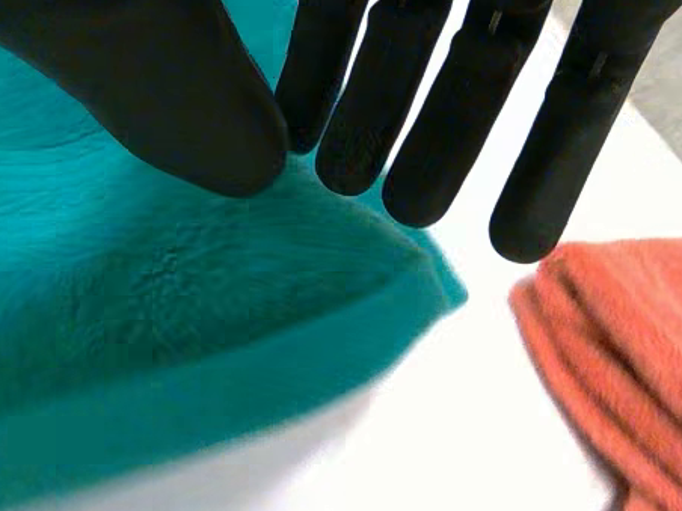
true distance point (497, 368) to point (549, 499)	5.7 cm.
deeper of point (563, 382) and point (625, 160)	Point (625, 160).
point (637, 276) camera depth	29.0 cm.
